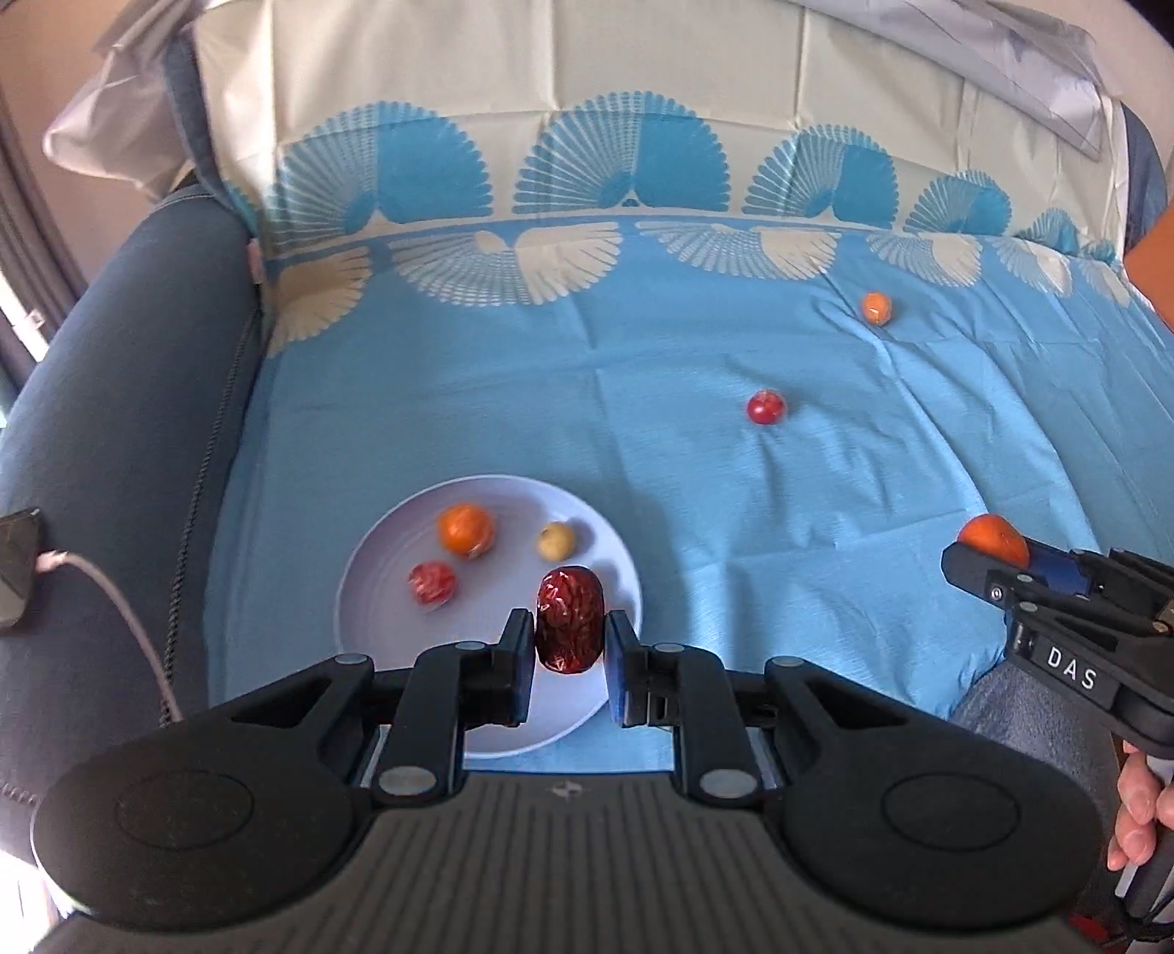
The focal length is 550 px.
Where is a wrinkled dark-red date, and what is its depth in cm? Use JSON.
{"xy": [569, 621], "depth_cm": 14.6}
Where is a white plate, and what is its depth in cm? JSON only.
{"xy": [382, 579], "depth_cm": 36.0}
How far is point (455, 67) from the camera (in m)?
0.46
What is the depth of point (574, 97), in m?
0.51
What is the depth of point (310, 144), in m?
0.47
